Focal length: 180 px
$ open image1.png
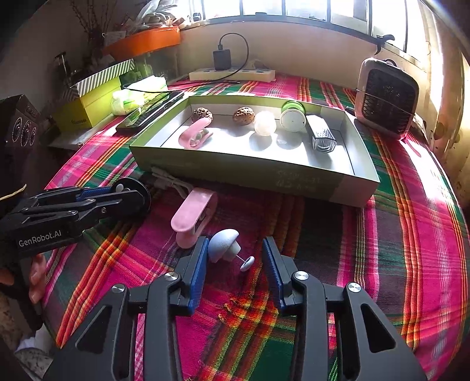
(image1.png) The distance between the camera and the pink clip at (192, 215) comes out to 0.122 m.
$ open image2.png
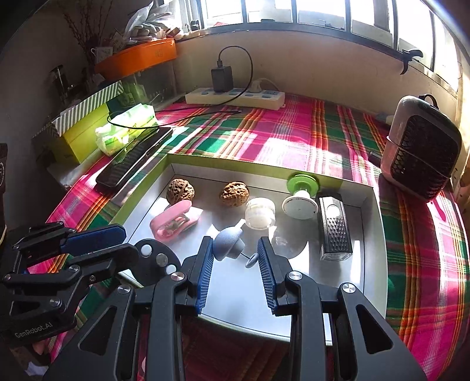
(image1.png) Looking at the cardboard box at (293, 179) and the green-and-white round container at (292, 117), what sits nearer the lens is the cardboard box.
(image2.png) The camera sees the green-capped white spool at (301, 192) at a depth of 0.155 m.
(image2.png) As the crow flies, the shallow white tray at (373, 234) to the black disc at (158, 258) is 0.190 m.
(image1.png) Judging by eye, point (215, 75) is 0.437 m from the camera.
